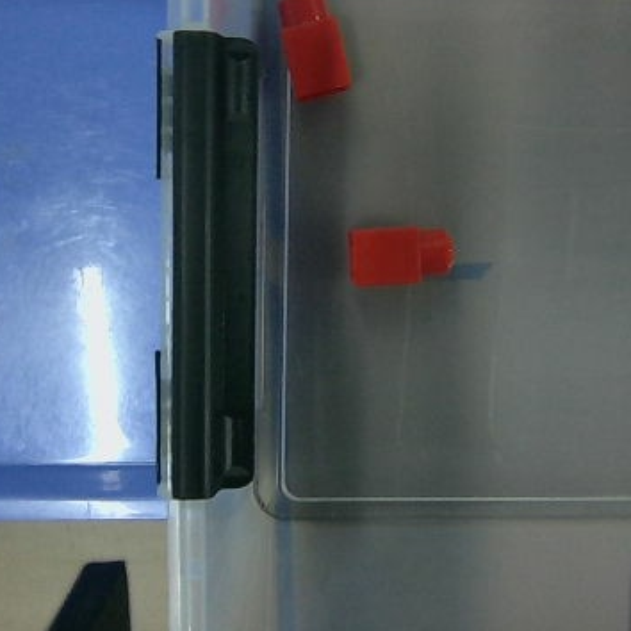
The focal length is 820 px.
1. distance left right from fingers to the black latch located at <216, 66>?
left by 52 mm
2. remaining end effector advance to the black latch located at <216, 66>?
~161 mm
